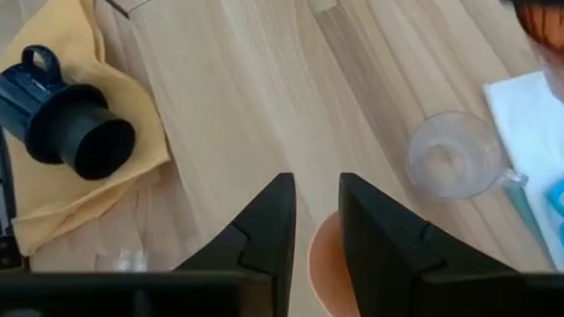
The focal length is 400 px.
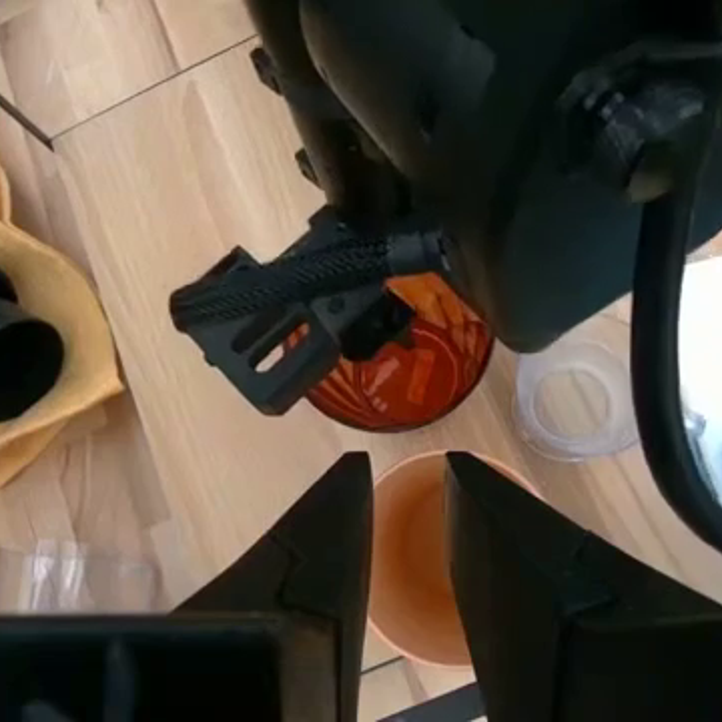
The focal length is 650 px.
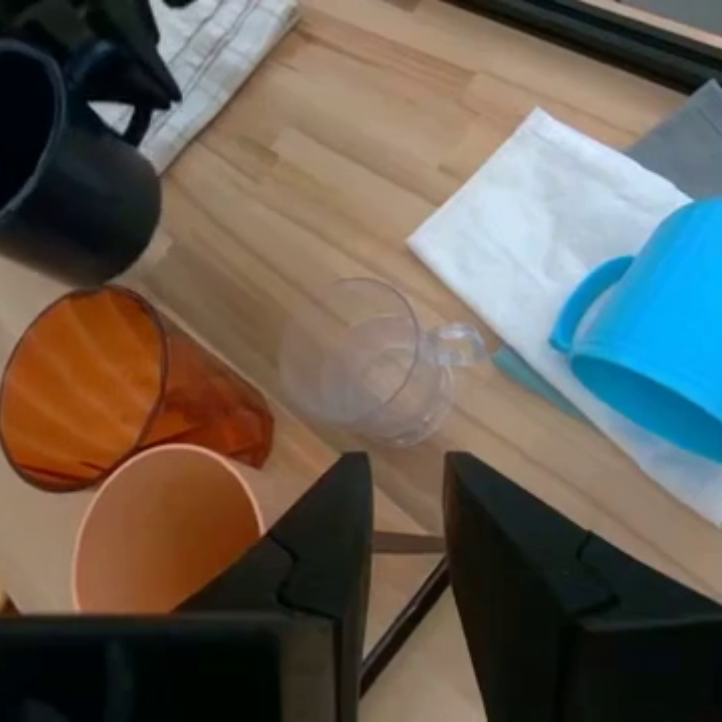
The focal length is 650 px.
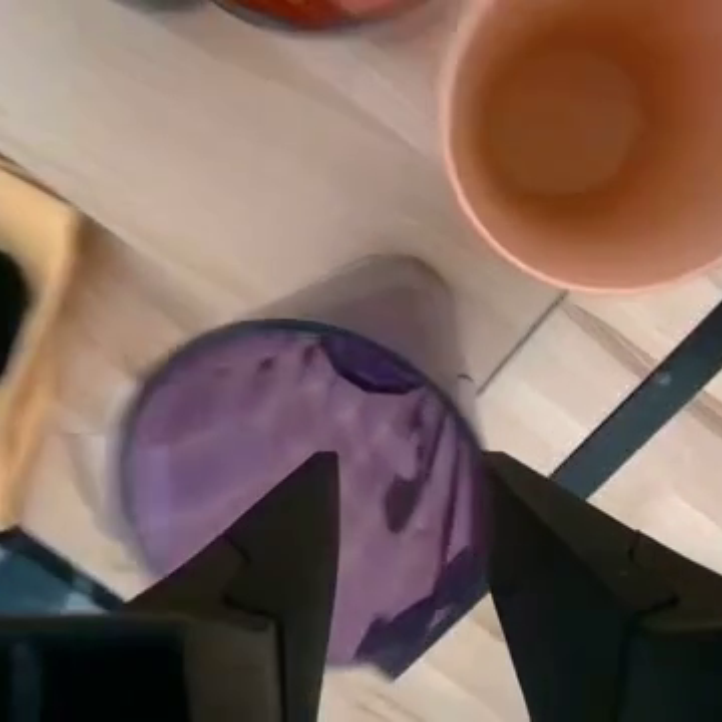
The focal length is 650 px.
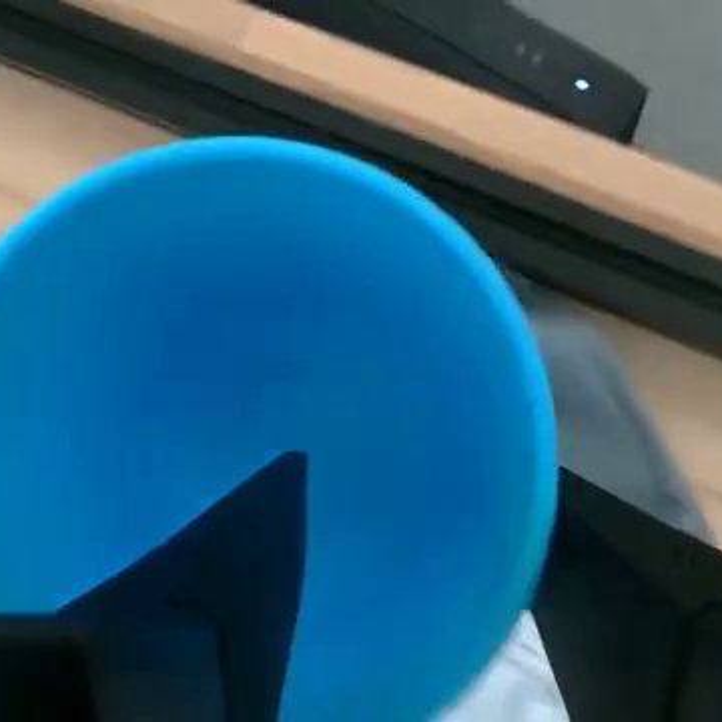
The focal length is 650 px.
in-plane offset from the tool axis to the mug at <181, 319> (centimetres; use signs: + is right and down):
-4, -2
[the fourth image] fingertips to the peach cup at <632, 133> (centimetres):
21
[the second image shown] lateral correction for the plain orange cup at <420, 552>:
right
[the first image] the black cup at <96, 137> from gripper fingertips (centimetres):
41
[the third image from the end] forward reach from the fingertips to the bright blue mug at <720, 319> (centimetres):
14
